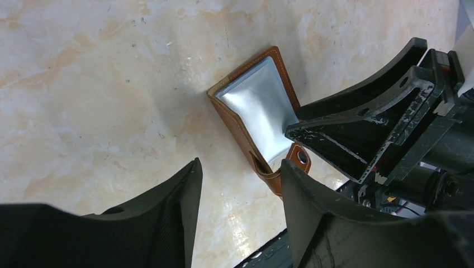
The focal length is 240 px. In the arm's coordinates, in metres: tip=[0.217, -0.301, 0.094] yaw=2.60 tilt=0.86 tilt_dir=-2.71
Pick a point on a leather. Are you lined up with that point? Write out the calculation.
Leather: at (226, 113)
Going straight down, the gripper lands at: (191, 141)
Offset right in the picture ≈ 0.024 m
Offset up in the picture ≈ 0.026 m
Picture right, in the arm's axes = (cos(yaw), sin(yaw)) = (cos(2.60), sin(2.60)) = (-0.857, 0.516)
Picture up, in the arm's axes = (-sin(yaw), cos(yaw)) = (-0.516, -0.857)
Move = offset right × picture right + offset up × picture up = 0.024 × (-0.857, 0.516) + 0.026 × (-0.516, -0.857) = (-0.034, -0.010) m
Goal = tip + move = (0.217, -0.301) + (-0.034, -0.010) = (0.183, -0.311) m
Length of the move = √((-0.034)² + (-0.010)²) = 0.035 m
Lined up (within 0.02 m)? 0.035 ≥ 0.02, so no
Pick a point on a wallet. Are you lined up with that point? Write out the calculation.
Wallet: at (254, 100)
Going straight down, the gripper lands at: (191, 141)
Offset right in the picture ≈ 0.058 m
Offset up in the picture ≈ 0.036 m
Picture right, in the arm's axes = (cos(yaw), sin(yaw)) = (cos(2.60), sin(2.60)) = (-0.857, 0.516)
Picture up, in the arm's axes = (-sin(yaw), cos(yaw)) = (-0.516, -0.857)
Move = offset right × picture right + offset up × picture up = 0.058 × (-0.857, 0.516) + 0.036 × (-0.516, -0.857) = (-0.068, -0.001) m
Goal = tip + move = (0.217, -0.301) + (-0.068, -0.001) = (0.149, -0.302) m
Length of the move = √((-0.068)² + (-0.001)²) = 0.068 m
Lined up (within 0.02 m)? 0.068 ≥ 0.02, so no
